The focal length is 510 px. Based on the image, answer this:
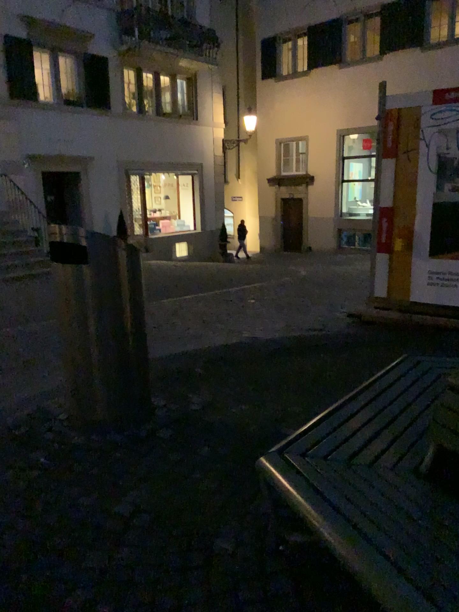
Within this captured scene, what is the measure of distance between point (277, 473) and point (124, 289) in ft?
4.69

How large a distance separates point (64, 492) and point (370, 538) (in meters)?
1.49

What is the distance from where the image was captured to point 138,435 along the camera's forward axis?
286 cm

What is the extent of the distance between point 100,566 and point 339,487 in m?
0.94

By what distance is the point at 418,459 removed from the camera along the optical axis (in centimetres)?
182

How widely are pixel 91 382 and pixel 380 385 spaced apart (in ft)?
5.14

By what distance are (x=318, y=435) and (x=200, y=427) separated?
116 cm

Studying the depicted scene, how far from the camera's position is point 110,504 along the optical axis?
2.23 m

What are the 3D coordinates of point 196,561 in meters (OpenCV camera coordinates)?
(-0.12, 0.96, 1.86)

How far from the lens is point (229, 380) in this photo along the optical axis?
380 centimetres

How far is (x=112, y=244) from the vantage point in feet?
8.80

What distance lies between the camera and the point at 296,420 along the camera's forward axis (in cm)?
304

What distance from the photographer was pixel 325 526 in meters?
1.42

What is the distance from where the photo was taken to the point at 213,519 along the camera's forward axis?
2094 mm

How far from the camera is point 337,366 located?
13.2 feet

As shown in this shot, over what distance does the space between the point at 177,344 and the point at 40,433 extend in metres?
1.96

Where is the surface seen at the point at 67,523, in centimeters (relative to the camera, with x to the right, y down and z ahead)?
(-67, 93, 211)

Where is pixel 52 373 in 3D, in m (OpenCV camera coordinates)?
(-1.40, 0.59, 4.05)
